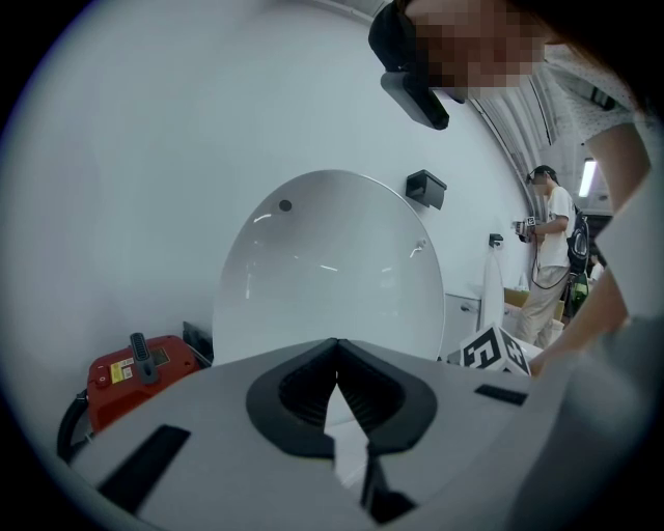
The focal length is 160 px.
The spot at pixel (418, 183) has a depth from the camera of 59.2 centimetres.
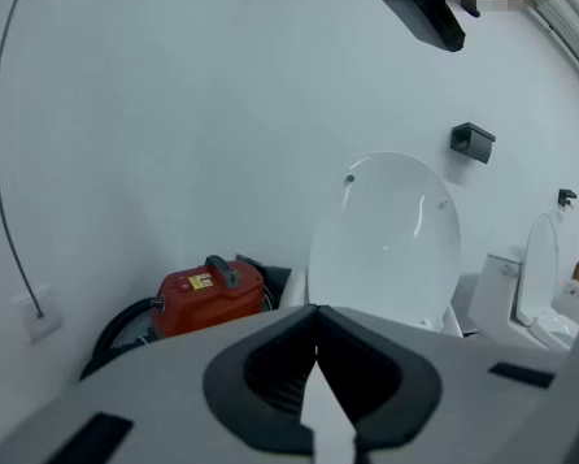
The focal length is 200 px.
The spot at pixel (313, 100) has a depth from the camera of 64.4 centimetres.
